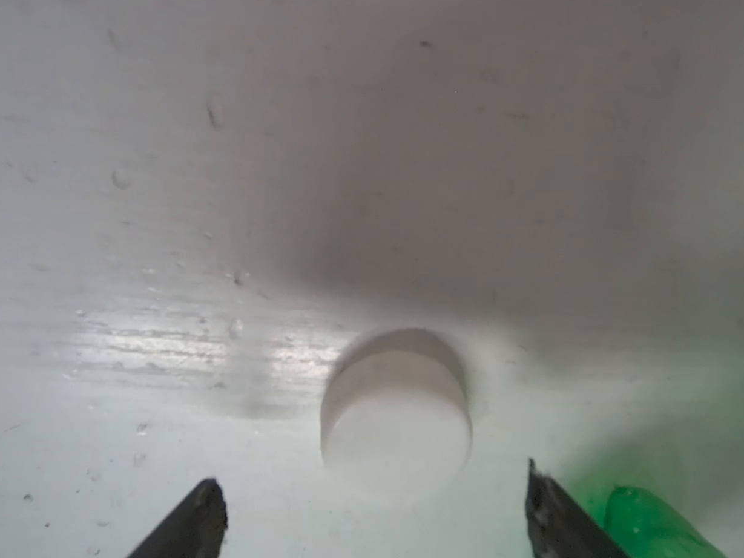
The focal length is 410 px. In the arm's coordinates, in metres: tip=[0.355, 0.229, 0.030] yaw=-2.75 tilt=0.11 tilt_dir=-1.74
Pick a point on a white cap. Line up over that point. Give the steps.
White cap: at (396, 413)
Spot straight below the gripper: (376, 452)
Offset right in the image ~ 0.005 m
Offset up in the image ~ 0.010 m
Image right, in the arm's axes = (cos(yaw), sin(yaw)) = (cos(-2.75), sin(-2.75)) = (-0.924, -0.382)
Image up, in the arm's axes = (-sin(yaw), cos(yaw)) = (0.382, -0.924)
Move = offset right * image right + offset up * image up = 0.005 * (-0.924, -0.382) + 0.010 * (0.382, -0.924) = (-0.001, -0.011) m
New position = tip + move = (0.355, 0.229) + (-0.001, -0.011) = (0.354, 0.218) m
Length of the move = sqrt((-0.001)**2 + (-0.011)**2) = 0.011 m
Already lined up (within 0.02 m)? 0.011 < 0.02, so yes
